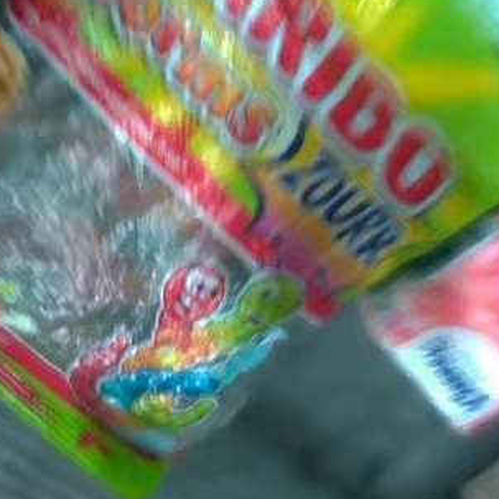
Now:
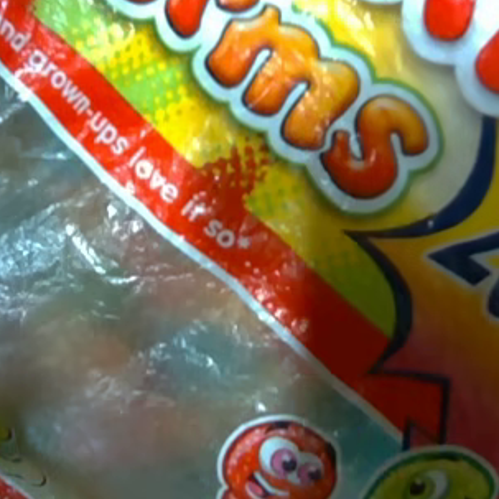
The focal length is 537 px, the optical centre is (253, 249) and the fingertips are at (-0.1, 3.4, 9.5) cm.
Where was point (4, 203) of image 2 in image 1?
[48, 135]
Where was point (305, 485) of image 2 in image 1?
[207, 298]
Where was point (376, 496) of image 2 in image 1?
[244, 300]
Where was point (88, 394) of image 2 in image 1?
[83, 255]
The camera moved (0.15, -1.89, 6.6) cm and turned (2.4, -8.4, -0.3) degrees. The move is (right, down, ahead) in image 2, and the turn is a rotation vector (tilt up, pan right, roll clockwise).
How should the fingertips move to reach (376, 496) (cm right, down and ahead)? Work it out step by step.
Match in image 1: (244, 300)
Lens distortion: small
Without the rotation = (244, 300) rotated by (-2.4, 8.4, 0.3) degrees = (323, 324)
Parallax in y = 324 - 496 = -172 px
Pixels from centre = 324 - 249 = 75 px
Depth = (focal length · move down - pixels from centre · move ahead) / parallax = (537 · (-1.89) - 75 · 6.6) / (-172) = (-1014.93 - 495) / (-172) = -1509.93 / (-172) = 8.8 cm
Right of the camera = (x - centre x) · depth / focal length = (376 - 253) · 8.8 / 537 = 2.0 cm
Down from the camera = (y - centre y) · depth / focal length = (496 - 249) · 8.8 / 537 = 4.0 cm
From the fingertips = (right, down, depth) - fingertips = (2.0, 4.0, 8.8) - (-0.1, 3.4, 9.5) = (2.1, 0.6, -0.7) cm
Between the fingers? maybe
